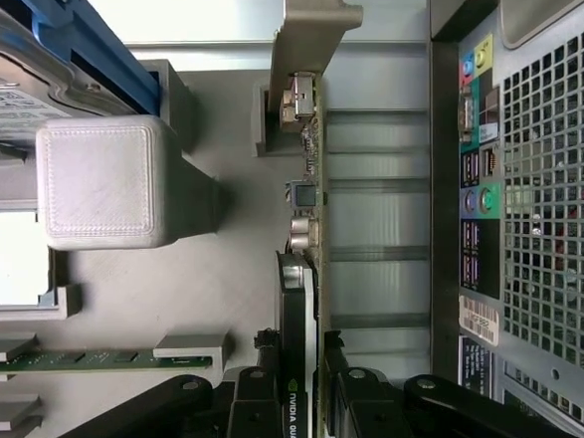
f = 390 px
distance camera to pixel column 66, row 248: 8.3cm
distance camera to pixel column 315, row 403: 13.4cm
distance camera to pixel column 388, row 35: 22.9cm
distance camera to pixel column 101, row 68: 12.6cm
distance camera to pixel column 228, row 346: 22.2cm
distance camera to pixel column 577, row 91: 13.3cm
